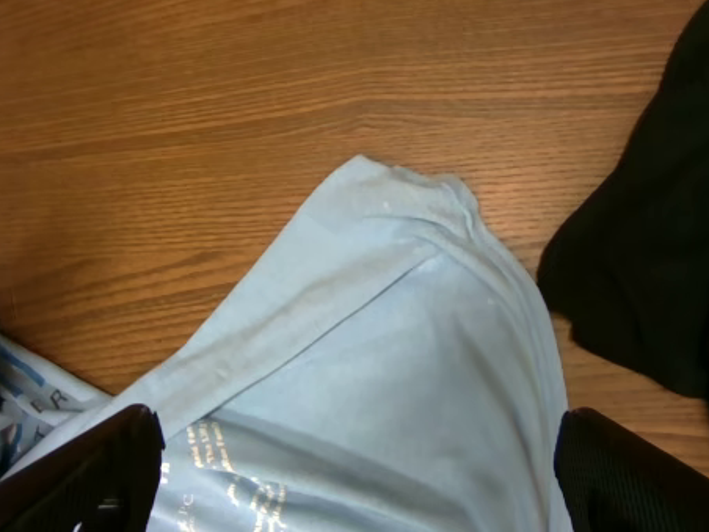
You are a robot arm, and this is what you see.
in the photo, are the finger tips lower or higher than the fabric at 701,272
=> lower
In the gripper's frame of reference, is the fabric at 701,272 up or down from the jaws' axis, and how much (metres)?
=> 0.061 m down
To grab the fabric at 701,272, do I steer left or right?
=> right
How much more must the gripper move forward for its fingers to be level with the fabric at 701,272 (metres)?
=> 0.186 m
